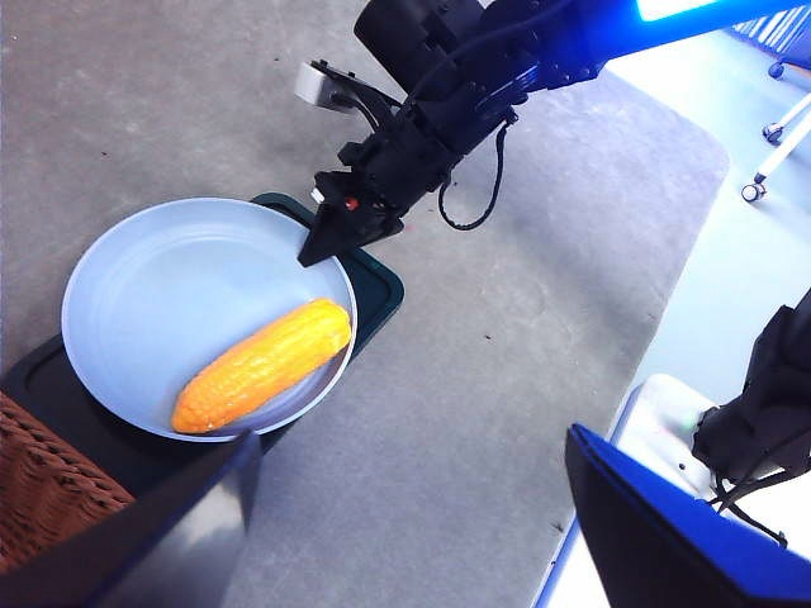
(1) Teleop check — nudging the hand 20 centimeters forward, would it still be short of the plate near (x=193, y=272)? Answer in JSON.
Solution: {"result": true}
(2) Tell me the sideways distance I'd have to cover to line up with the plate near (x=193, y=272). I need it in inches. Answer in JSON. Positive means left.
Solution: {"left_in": 7.1}
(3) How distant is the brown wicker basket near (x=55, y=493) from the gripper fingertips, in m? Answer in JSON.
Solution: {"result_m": 0.285}
